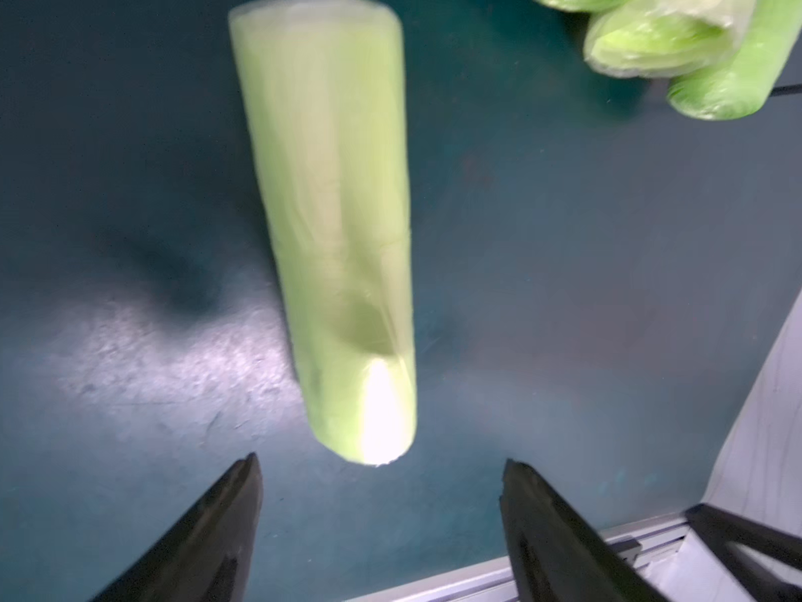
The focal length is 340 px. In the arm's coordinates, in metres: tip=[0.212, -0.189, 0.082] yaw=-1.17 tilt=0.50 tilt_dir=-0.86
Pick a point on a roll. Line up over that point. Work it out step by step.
Roll: pixel (333, 235)
Going straight down, the gripper lands at: (345, 419)
Offset right in the picture ≈ 0.001 m
Offset up in the picture ≈ 0.061 m
Picture right, in the arm's axes = (cos(yaw), sin(yaw)) = (cos(-1.17), sin(-1.17)) = (0.390, -0.921)
Picture up, in the arm's axes = (-sin(yaw), cos(yaw)) = (0.921, 0.390)
Move = offset right × picture right + offset up × picture up = 0.001 × (0.390, -0.921) + 0.061 × (0.921, 0.390) = (0.057, 0.023) m
Goal = tip + move = (0.212, -0.189) + (0.057, 0.023) = (0.269, -0.166) m
Distance to move = √(0.057² + 0.023²) = 0.061 m
Lined up to begin with (within 0.02 m)? 0.061 ≥ 0.02, so no
